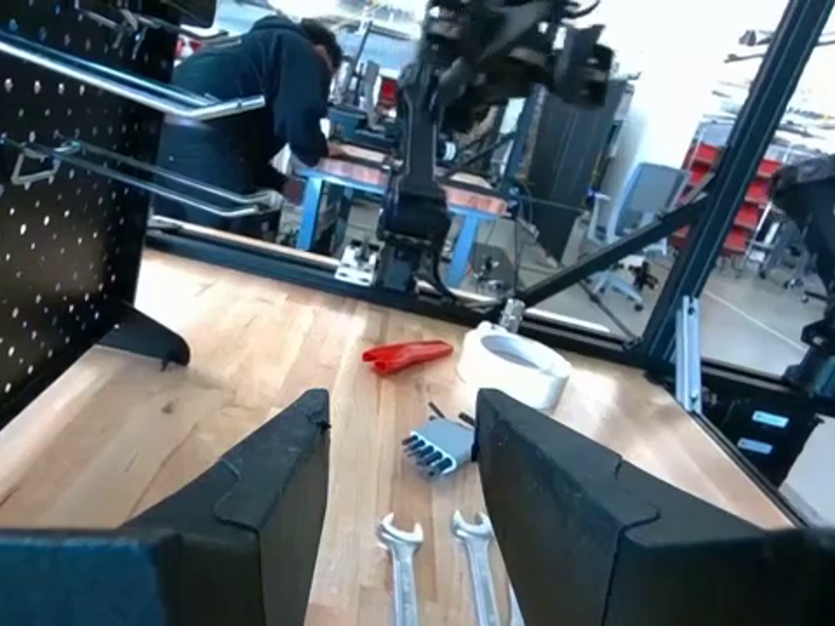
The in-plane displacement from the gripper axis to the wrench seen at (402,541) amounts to 0.016 m to the right and 0.188 m down.
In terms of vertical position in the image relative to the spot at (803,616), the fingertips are further up.
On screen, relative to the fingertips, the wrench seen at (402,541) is lower.
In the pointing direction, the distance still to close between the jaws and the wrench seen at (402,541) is 0.178 m.
